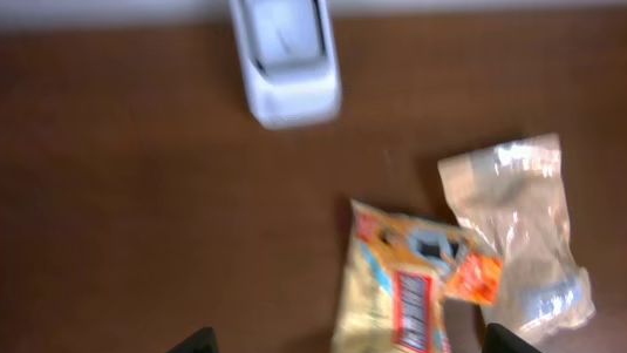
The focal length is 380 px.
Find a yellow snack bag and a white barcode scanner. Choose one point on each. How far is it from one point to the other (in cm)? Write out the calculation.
Yellow snack bag: pixel (416, 263), depth ~ 37.5 cm
White barcode scanner: pixel (284, 27), depth ~ 37.2 cm
Difference across the image ~ 26.6 cm
Depth difference = 37.5 - 37.2 = 0.3 cm
Total distance = sqrt(difference across the image**2 + depth difference**2) = sqrt(26.6**2 + 0.3**2) = 26.6 cm
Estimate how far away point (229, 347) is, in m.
0.39
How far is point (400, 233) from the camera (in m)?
0.39
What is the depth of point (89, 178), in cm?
39.1
